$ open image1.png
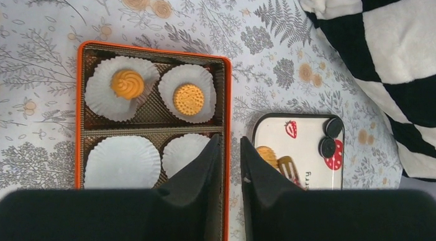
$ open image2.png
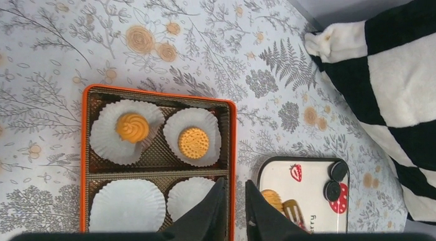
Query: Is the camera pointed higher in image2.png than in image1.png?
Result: Yes
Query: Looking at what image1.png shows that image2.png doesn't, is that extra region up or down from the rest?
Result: Down
